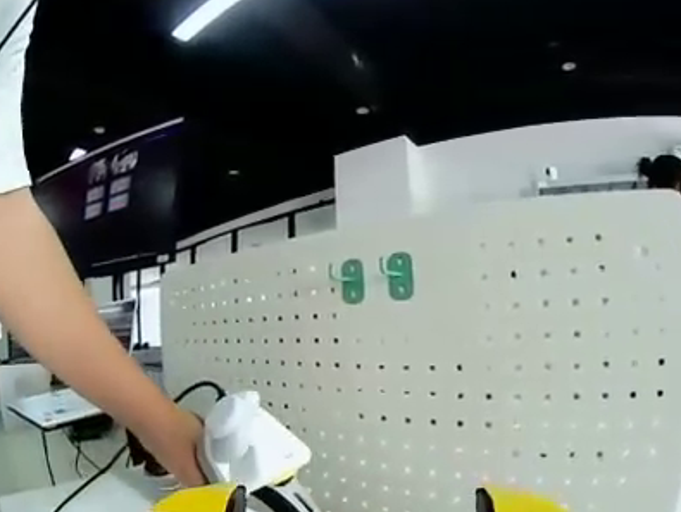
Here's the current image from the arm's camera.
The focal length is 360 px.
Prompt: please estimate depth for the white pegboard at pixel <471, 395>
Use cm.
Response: 28.4

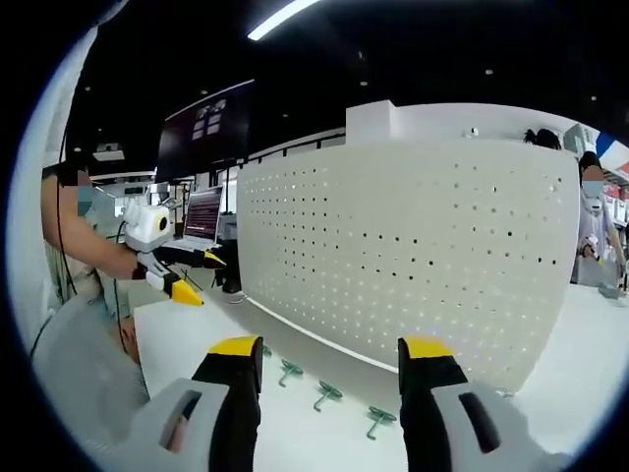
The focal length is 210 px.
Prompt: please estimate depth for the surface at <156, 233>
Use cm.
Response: 24.1

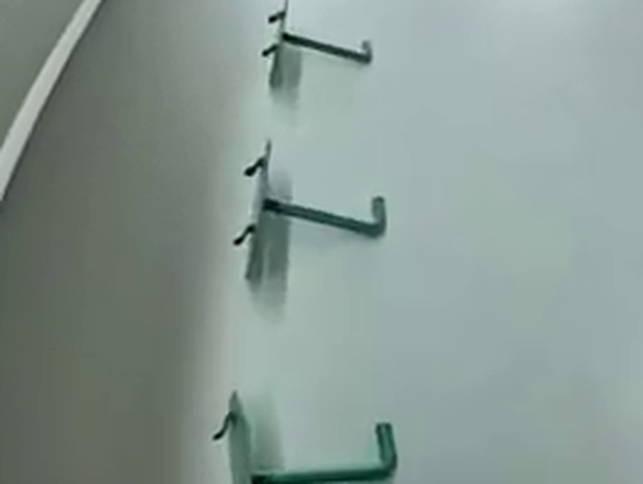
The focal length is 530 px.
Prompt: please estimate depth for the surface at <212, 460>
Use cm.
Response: 12.6

